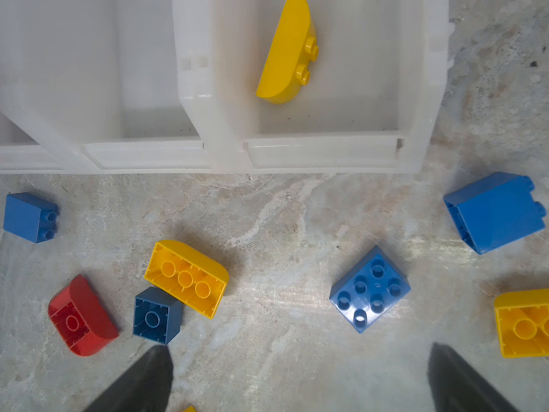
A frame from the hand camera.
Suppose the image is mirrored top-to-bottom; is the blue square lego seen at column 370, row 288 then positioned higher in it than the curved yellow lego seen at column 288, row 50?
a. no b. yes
b
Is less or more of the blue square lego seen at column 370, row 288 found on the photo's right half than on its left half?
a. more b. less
a
